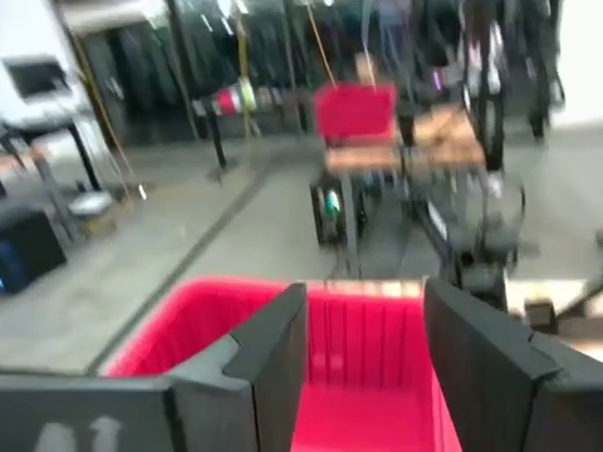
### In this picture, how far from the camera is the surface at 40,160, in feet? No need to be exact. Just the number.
11

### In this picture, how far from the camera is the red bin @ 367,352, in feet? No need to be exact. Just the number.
2

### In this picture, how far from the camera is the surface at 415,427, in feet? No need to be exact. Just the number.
2

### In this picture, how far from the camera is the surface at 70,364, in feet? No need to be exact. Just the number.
7

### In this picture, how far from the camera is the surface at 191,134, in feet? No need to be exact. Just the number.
17

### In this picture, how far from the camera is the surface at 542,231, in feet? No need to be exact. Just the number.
9

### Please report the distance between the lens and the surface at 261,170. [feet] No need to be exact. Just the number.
15

